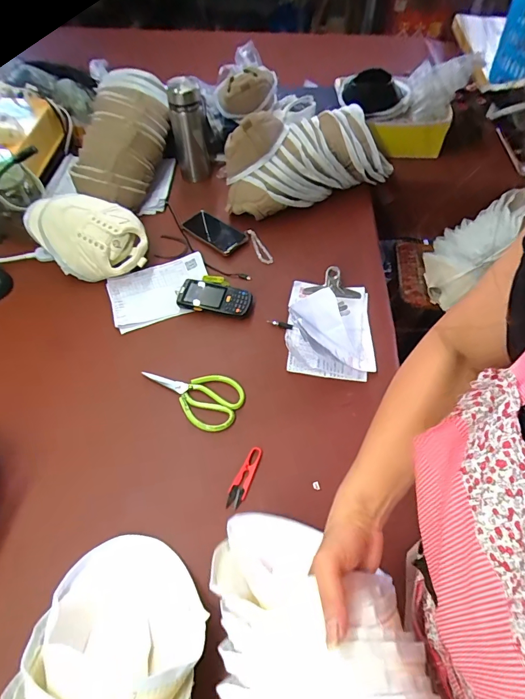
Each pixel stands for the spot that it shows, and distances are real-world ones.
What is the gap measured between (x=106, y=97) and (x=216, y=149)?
29.4 cm

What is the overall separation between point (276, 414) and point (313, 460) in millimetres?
97

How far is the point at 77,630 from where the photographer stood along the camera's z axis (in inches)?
17.72

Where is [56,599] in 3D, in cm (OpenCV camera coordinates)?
(-24.0, 29.1, 45.8)

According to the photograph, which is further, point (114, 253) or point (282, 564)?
point (114, 253)

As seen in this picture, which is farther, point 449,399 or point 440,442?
point 449,399

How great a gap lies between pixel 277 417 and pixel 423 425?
0.31m

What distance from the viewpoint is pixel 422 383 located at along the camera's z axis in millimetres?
417

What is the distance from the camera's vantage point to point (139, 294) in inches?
32.93

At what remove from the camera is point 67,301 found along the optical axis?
0.95 m

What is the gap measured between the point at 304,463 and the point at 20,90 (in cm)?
123.9

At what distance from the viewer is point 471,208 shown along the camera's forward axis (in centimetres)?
118.2

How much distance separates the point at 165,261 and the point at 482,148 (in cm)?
92.3

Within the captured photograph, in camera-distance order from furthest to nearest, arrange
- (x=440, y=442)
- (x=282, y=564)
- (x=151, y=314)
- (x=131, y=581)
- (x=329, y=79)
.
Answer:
(x=329, y=79)
(x=151, y=314)
(x=131, y=581)
(x=282, y=564)
(x=440, y=442)

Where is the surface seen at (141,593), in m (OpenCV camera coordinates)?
(-0.157, 0.317, 0.509)

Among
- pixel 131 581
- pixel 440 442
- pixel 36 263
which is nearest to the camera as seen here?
pixel 440 442

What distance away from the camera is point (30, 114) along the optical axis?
1070mm

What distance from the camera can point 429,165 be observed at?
1.07 meters

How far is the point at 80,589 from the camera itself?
48.7 cm

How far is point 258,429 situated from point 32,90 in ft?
3.68

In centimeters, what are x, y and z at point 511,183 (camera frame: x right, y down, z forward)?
(73.0, -48.9, 115.6)

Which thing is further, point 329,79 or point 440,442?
point 329,79

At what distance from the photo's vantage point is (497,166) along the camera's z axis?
1.12 meters
